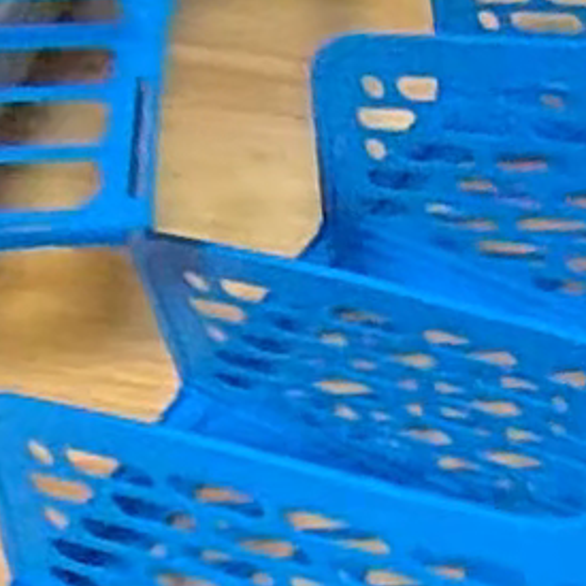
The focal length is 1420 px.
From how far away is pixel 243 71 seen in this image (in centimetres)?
55.3

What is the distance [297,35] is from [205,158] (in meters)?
0.07

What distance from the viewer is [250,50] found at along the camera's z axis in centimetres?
55.9

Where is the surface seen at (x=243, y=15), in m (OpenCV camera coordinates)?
(-0.019, -0.111, 0.571)

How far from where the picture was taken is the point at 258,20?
0.57 m

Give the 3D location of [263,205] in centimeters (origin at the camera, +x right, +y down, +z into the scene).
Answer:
(-1.1, -3.2, 51.7)

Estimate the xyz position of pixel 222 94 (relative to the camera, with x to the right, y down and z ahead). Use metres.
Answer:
(-0.027, -0.076, 0.545)

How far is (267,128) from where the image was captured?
53.6 cm

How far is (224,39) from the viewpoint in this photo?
0.56 m

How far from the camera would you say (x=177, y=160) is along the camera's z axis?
1.732ft

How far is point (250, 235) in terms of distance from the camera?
1.678 ft

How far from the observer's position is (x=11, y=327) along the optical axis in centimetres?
47.7

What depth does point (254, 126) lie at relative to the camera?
53.7 cm
